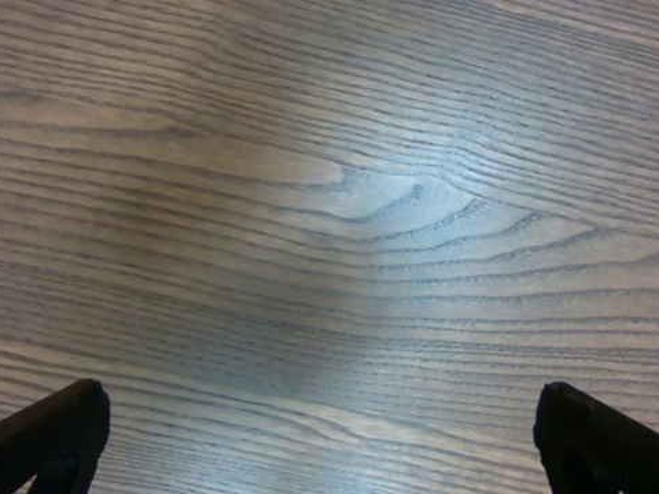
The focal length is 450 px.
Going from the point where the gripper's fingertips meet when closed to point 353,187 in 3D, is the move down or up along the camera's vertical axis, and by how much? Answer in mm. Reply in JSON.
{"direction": "up", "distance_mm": 63}

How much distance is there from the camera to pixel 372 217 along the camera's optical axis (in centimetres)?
22.0

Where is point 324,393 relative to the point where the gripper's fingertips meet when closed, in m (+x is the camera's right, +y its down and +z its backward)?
(0.000, 0.042, -0.135)

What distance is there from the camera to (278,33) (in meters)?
0.208

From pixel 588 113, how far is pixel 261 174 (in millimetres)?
163

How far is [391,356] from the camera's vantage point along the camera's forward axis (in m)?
0.230

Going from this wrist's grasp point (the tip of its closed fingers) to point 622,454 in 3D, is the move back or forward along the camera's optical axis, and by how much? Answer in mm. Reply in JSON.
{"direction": "back", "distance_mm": 25}

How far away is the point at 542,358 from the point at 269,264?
151mm

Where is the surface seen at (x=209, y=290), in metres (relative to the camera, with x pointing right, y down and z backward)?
(-0.060, 0.021, -0.221)

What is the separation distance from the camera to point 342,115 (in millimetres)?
214

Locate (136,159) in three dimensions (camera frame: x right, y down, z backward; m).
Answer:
(-0.092, -0.042, -0.212)

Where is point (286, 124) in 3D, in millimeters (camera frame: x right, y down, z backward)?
(-21, -59, -213)

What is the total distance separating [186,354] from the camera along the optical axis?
0.224 metres

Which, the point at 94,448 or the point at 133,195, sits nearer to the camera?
the point at 94,448

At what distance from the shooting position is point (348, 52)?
211 millimetres

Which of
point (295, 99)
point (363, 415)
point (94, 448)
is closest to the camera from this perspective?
point (94, 448)

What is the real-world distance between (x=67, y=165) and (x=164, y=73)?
0.209 feet

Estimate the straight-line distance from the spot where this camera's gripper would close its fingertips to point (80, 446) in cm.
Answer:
4.7

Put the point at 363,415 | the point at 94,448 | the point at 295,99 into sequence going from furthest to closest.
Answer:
the point at 363,415, the point at 295,99, the point at 94,448

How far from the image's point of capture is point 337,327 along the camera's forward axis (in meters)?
0.226

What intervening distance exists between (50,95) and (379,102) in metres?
0.155

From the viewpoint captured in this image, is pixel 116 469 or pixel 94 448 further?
pixel 116 469

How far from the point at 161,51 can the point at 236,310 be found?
0.128 meters

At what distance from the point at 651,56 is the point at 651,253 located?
0.097 meters

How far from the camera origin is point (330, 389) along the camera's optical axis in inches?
9.06

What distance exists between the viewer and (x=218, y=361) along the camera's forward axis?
0.740ft
